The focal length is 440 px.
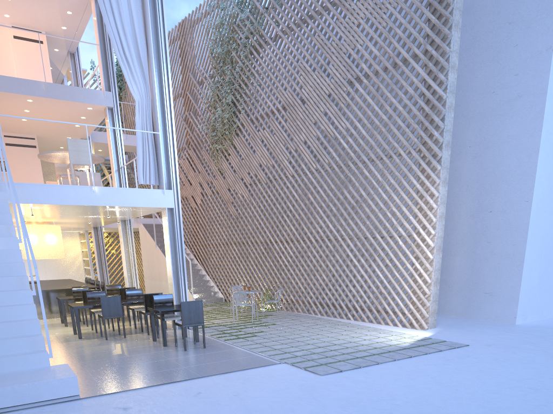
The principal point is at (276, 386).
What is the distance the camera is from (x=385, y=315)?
479 cm

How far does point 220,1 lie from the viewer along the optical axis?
5730 mm

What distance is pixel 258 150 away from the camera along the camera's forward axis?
5842 mm

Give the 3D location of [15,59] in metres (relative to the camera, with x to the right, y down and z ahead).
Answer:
(-3.51, -4.40, 5.98)

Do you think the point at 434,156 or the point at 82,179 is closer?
the point at 434,156

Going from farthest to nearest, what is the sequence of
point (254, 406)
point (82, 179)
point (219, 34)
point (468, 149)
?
point (219, 34)
point (82, 179)
point (468, 149)
point (254, 406)

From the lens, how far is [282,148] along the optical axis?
5.52m

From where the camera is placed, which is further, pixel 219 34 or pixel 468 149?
pixel 219 34

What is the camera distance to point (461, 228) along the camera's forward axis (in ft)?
16.4

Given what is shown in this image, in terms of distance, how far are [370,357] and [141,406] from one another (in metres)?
1.76

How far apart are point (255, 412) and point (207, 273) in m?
6.00

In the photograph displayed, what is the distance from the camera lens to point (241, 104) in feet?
19.8

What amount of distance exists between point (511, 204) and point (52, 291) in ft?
17.9

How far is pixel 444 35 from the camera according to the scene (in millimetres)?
3812

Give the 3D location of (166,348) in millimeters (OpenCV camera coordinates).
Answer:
(-963, -322, 3873)

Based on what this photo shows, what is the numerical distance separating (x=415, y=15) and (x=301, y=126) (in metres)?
1.61

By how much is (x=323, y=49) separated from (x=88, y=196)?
2.96 metres

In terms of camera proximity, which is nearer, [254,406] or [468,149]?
[254,406]

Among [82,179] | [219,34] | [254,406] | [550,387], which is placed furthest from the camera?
[219,34]

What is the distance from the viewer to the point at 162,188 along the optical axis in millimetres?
4396

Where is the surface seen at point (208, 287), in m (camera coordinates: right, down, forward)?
(-1.12, -1.60, 7.28)

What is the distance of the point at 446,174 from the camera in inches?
163

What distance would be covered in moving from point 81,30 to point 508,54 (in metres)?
5.50
